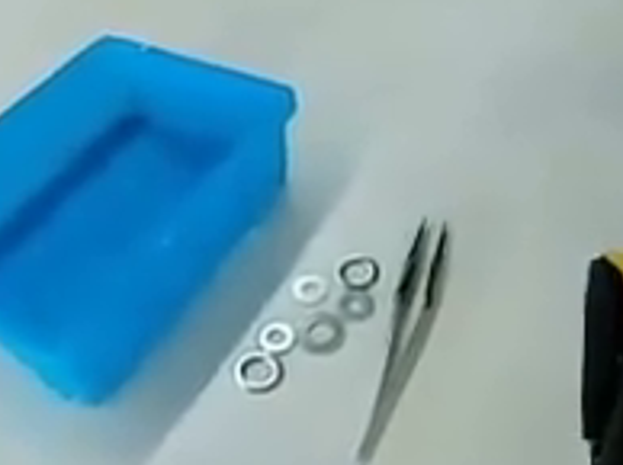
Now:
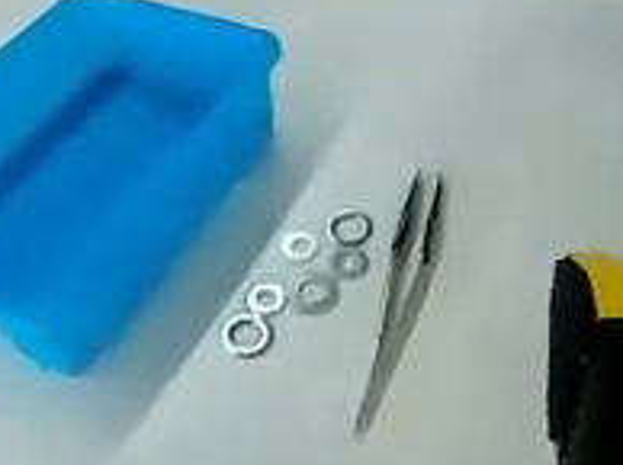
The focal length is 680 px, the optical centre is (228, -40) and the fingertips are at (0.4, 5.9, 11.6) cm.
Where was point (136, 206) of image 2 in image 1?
[156, 252]
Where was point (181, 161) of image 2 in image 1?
[196, 207]
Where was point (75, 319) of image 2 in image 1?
[94, 352]
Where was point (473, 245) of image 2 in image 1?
[475, 287]
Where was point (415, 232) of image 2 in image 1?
[420, 277]
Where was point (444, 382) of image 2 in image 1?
[445, 415]
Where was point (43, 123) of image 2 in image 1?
[65, 166]
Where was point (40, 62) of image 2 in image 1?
[62, 108]
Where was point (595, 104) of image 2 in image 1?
[602, 145]
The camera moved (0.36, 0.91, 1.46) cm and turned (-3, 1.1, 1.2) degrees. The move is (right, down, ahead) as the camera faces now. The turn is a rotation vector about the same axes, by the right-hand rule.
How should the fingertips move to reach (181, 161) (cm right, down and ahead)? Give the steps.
In image 1: (196, 207)
Lens distortion: too large to triangulate
Depth by eye ~ 24.6 cm
Right of the camera ~ -1.8 cm
Down from the camera ~ 7.5 cm
From the fingertips = (right, down, depth) - fingertips = (-1.8, 7.5, 24.6) - (0.4, 5.9, 11.6) = (-2.2, 1.6, 13.0) cm
Between the fingers? no
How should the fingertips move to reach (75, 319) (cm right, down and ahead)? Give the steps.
In image 1: (94, 352)
Lens distortion: too large to triangulate
Depth by eye ~ 19.9 cm
Right of the camera ~ -5.1 cm
Down from the camera ~ 11.9 cm
From the fingertips = (right, down, depth) - fingertips = (-5.1, 11.9, 19.9) - (0.4, 5.9, 11.6) = (-5.5, 6.0, 8.3) cm
Between the fingers? no
